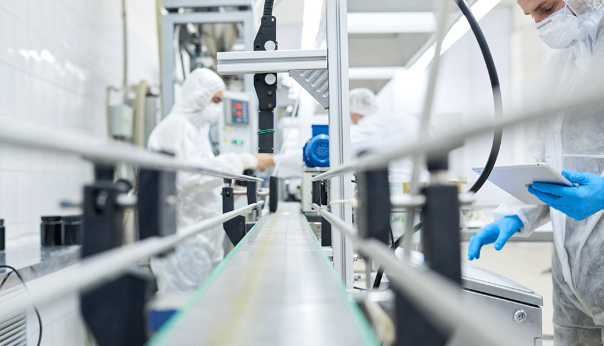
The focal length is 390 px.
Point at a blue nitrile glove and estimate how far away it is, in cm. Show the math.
Location: (493, 235)
Opposite edges: (468, 251), (519, 218)
Apparent size = √((519 - 468)² + (251 - 218)²) = 61 px
Actual size ≈ 16.5 cm
Depth = focal length · actual size / apparent size = 390 · 16.5 / 61 = 105.5 cm
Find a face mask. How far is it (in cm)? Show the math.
Location: (561, 29)
Opposite edges: (537, 29), (585, 29)
Apparent size = 585 - 537 = 48 px
Actual size ≈ 11.7 cm
Depth = focal length · actual size / apparent size = 390 · 11.7 / 48 = 95.1 cm
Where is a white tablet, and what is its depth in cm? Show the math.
Location: (524, 179)
Opposite edges: (472, 169), (572, 183)
Apparent size = √((572 - 472)² + (183 - 169)²) = 101 px
Actual size ≈ 21.5 cm
Depth = focal length · actual size / apparent size = 390 · 21.5 / 101 = 83.0 cm
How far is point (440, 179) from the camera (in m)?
0.352
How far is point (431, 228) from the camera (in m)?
0.344
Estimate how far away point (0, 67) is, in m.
1.153
